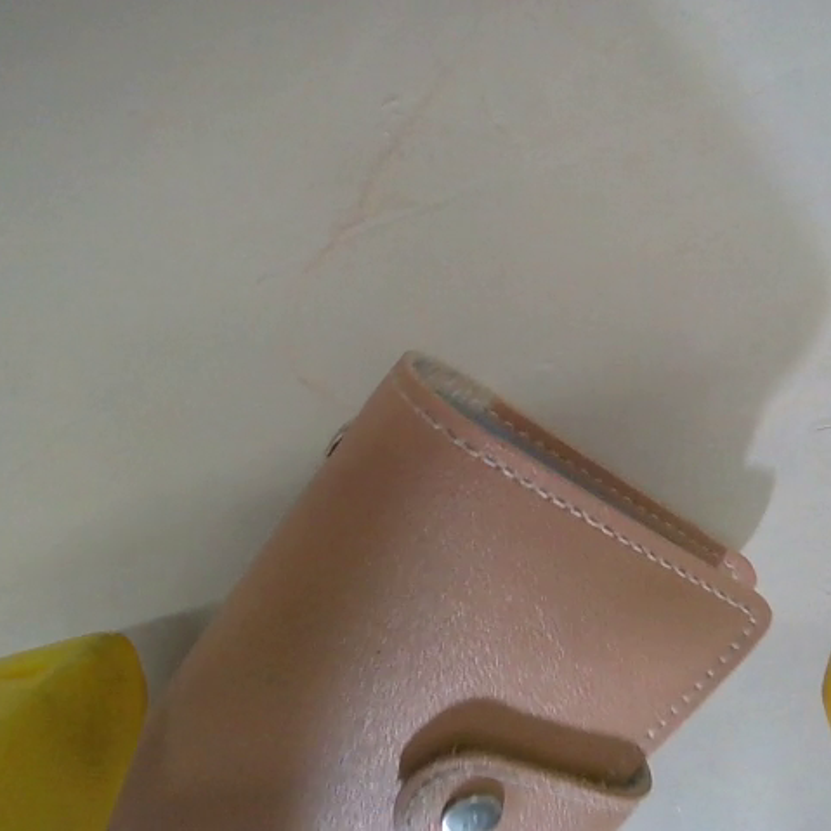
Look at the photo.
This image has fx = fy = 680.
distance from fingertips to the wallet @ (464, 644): 0.4 cm.
